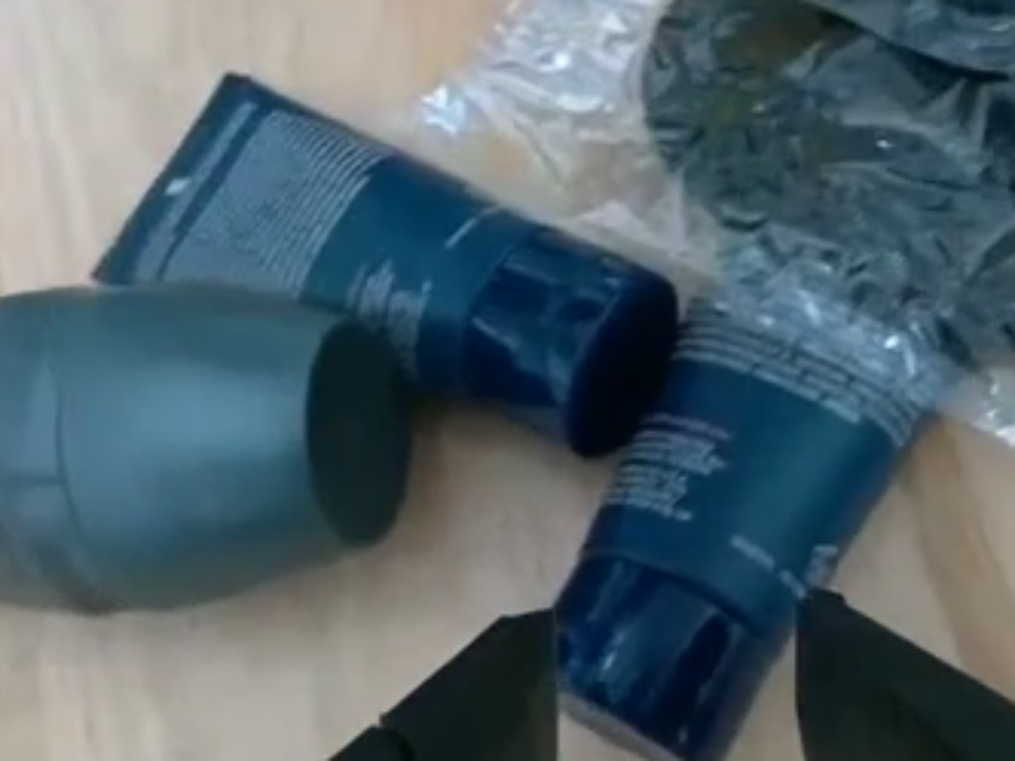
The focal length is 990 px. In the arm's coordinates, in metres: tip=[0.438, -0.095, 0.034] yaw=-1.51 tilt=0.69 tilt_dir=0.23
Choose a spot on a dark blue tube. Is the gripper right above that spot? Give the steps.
Dark blue tube: pixel (738, 524)
Where the gripper would land: (673, 644)
Error right in the image ≈ 0.008 m
Error up in the image ≈ 0.015 m
Image right, in the arm's axes = (cos(yaw), sin(yaw)) = (cos(-1.51), sin(-1.51)) = (0.061, -0.998)
Image up, in the arm's axes = (-sin(yaw), cos(yaw)) = (0.998, 0.061)
Move = error right · image right + error up · image up = 0.008 · (0.061, -0.998) + 0.015 · (0.998, 0.061) = (0.015, -0.007) m
New position = tip + move = (0.438, -0.095) + (0.015, -0.007) = (0.453, -0.102) m
Length of the move = √(0.015² + (-0.007)²) = 0.017 m
Lined up (within 0.02 m)? 0.017 < 0.02, so yes
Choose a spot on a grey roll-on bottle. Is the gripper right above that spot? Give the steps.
Grey roll-on bottle: pixel (65, 444)
Where the gripper would land: (673, 644)
Error right in the image ≈ -0.074 m
Error up in the image ≈ 0.025 m
Image right, in the arm's axes = (cos(yaw), sin(yaw)) = (cos(-1.51), sin(-1.51)) = (0.061, -0.998)
Image up, in the arm's axes = (-sin(yaw), cos(yaw)) = (0.998, 0.061)
Move = error right · image right + error up · image up = -0.074 · (0.061, -0.998) + 0.025 · (0.998, 0.061) = (0.020, 0.075) m
New position = tip + move = (0.438, -0.095) + (0.020, 0.075) = (0.458, -0.020) m
Length of the move = √(0.020² + 0.075²) = 0.078 m
Lined up (within 0.02 m)? 0.078 ≥ 0.02, so no
